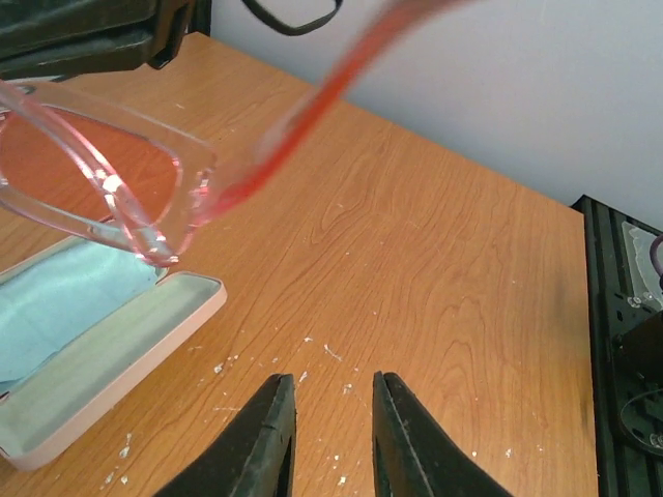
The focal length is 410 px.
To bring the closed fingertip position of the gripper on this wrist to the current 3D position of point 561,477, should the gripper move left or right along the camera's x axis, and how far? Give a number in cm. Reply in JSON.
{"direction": "right", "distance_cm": 19.1}

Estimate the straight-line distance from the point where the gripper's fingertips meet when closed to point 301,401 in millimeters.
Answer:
239

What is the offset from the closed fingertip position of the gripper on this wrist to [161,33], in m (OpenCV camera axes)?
(-0.066, -0.118, 0.059)

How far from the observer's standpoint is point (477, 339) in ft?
1.325

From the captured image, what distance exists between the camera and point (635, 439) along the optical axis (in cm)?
33.4

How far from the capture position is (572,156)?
2.049ft

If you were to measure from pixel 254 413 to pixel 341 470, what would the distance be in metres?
0.256

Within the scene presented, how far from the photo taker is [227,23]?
2.363 feet

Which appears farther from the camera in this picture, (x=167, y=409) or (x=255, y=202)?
(x=255, y=202)

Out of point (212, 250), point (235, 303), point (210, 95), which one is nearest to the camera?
point (235, 303)

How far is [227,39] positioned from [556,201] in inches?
24.95

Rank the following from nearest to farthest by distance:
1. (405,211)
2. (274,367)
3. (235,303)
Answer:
(274,367) < (235,303) < (405,211)

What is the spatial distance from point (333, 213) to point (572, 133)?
408 mm

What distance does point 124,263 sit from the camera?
1.083 ft

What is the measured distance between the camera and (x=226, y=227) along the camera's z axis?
0.417 m

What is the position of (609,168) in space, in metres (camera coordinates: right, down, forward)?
(0.431, -0.125, 0.615)

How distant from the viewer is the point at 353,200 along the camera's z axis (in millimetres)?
498

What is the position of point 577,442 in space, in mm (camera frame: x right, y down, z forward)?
(221, 171, 356)

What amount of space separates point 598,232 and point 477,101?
266 millimetres

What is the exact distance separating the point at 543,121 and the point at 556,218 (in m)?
0.151

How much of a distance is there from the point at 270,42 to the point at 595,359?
2.220 feet

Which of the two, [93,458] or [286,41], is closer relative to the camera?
[93,458]

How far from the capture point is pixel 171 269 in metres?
0.365

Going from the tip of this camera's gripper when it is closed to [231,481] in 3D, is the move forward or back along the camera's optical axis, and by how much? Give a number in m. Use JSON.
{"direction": "back", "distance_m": 0.042}

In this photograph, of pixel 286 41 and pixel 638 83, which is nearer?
pixel 638 83

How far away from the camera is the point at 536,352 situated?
413 millimetres

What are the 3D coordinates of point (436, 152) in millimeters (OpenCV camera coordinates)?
(168, -150, 627)
